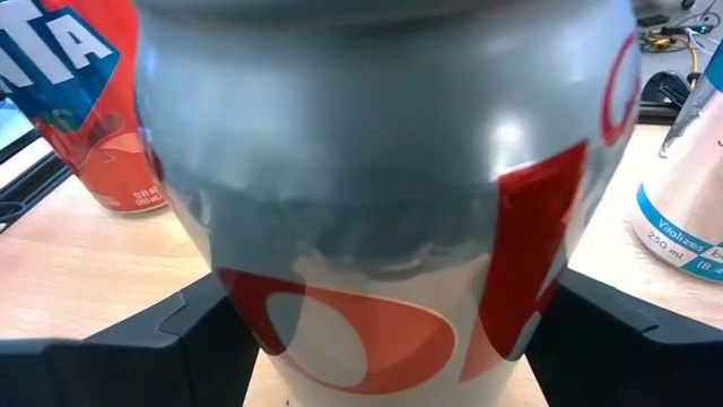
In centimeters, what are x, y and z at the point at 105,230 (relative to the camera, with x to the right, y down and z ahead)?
(-13.7, 1.4, 19.5)

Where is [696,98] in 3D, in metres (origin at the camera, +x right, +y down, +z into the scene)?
(0.110, -0.035, 0.120)

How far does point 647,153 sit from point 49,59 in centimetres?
27.0

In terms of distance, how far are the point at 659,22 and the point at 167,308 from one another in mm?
3685

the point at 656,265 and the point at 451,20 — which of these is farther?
the point at 656,265

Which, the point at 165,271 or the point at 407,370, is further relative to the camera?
the point at 165,271

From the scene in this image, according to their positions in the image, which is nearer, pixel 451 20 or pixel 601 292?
pixel 451 20

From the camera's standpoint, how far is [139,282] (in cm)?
16.7

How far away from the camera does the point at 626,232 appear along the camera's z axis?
157mm

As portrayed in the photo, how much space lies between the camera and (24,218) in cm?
21.0

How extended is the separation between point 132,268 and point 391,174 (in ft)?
0.56

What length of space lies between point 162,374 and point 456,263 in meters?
0.05

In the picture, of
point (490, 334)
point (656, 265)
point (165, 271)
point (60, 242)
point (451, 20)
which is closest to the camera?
point (451, 20)

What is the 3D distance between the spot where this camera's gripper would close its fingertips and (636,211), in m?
0.11

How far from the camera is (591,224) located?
16.2cm

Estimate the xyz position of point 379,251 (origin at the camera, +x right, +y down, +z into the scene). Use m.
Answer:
(0.002, 0.007, 0.051)

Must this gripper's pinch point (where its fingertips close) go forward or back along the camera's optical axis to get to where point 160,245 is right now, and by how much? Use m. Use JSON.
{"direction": "forward", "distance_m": 0.073}

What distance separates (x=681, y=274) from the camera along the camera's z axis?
0.14 meters

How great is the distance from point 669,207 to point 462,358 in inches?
4.59

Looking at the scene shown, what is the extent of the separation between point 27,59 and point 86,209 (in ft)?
0.33

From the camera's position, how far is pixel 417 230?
50 millimetres

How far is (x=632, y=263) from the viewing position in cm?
14.6

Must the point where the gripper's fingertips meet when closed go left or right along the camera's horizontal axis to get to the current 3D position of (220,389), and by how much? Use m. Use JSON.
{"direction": "left", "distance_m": 0.038}

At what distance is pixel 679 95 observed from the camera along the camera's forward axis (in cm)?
43.0

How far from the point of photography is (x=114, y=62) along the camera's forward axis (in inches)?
5.82

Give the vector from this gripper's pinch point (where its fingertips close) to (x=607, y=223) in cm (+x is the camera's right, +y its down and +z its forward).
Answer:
(9.8, -1.0, 5.2)

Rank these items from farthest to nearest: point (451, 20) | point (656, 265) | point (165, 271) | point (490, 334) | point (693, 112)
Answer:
point (165, 271) > point (656, 265) > point (693, 112) > point (490, 334) > point (451, 20)
